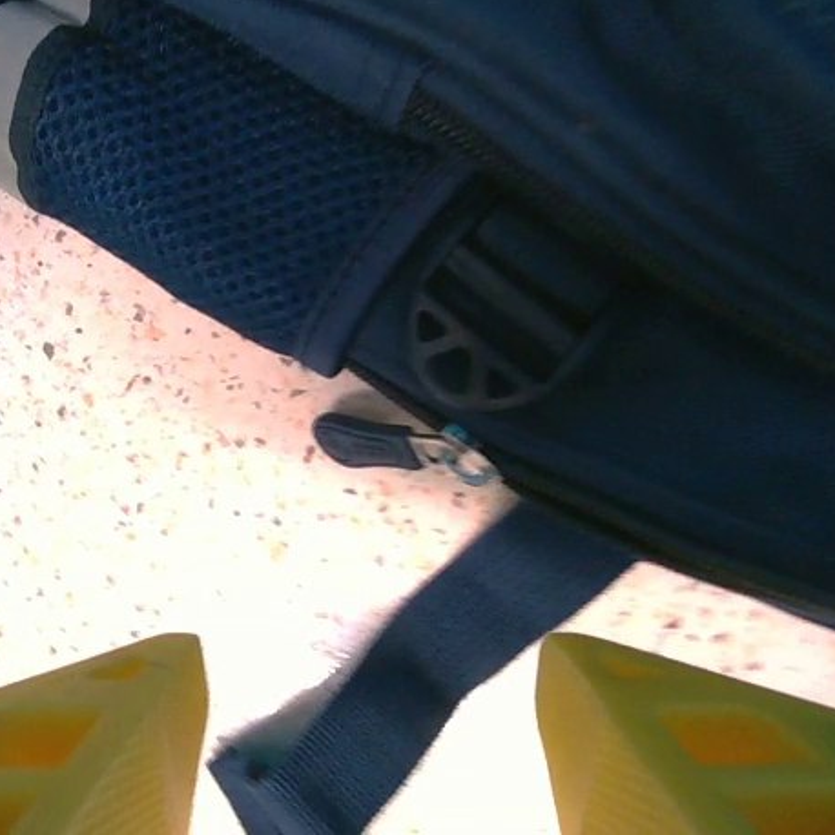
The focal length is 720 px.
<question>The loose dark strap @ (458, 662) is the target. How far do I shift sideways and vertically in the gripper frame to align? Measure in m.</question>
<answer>Go 0.020 m right and 0.045 m down.</answer>
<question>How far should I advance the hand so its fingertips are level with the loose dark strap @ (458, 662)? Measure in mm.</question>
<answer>45 mm in the pointing direction.</answer>
